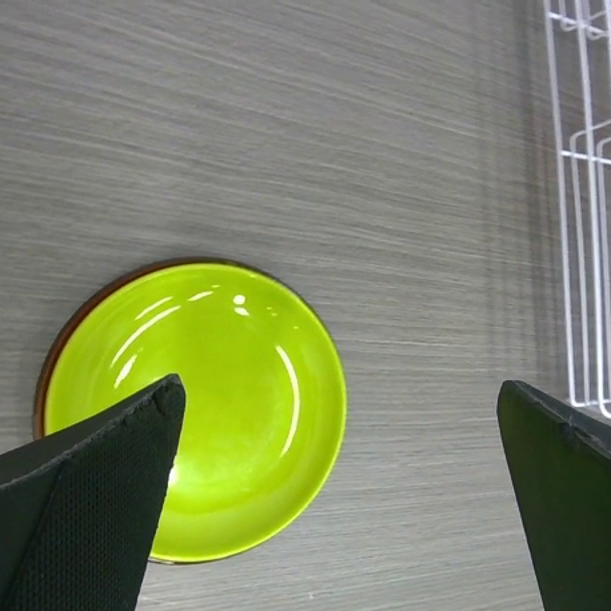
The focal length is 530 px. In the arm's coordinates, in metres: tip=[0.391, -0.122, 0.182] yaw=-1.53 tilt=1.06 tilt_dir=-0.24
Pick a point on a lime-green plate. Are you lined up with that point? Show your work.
Lime-green plate: pixel (254, 356)
Spot straight below the gripper: (224, 387)
Error right in the image ≈ 0.016 m
Error up in the image ≈ 0.016 m
Image right, in the arm's axes = (cos(yaw), sin(yaw)) = (cos(-1.53), sin(-1.53)) = (0.041, -0.999)
Image up, in the arm's axes = (-sin(yaw), cos(yaw)) = (0.999, 0.041)
Move = error right · image right + error up · image up = 0.016 · (0.041, -0.999) + 0.016 · (0.999, 0.041) = (0.017, -0.015) m
Target = tip + move = (0.391, -0.122) + (0.017, -0.015) = (0.408, -0.137) m
Distance to move = √(0.017² + (-0.015)²) = 0.023 m
Lined up (within 0.02 m)? 0.023 ≥ 0.02, so no
